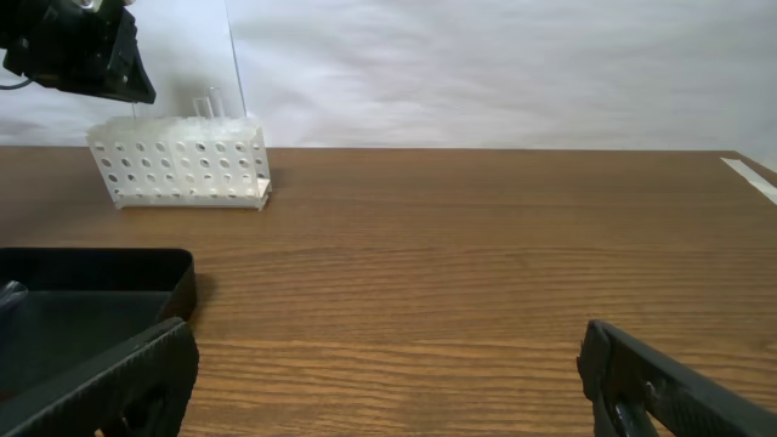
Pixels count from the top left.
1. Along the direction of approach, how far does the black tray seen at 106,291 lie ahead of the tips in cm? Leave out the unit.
20.0
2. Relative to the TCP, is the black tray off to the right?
Nope.
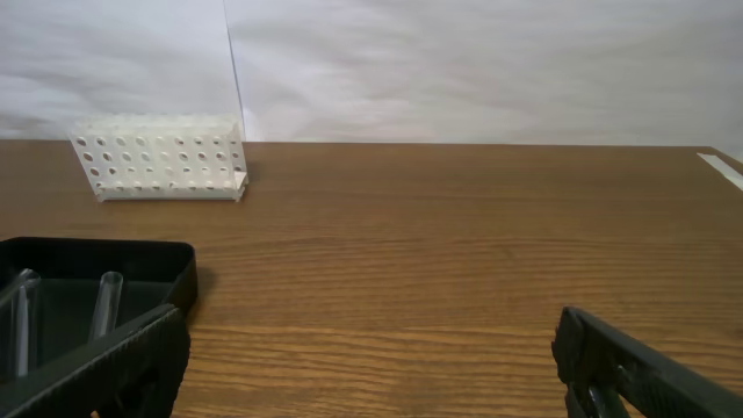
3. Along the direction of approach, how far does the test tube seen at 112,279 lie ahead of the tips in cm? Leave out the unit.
19.8
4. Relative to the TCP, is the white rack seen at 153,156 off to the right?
Nope.
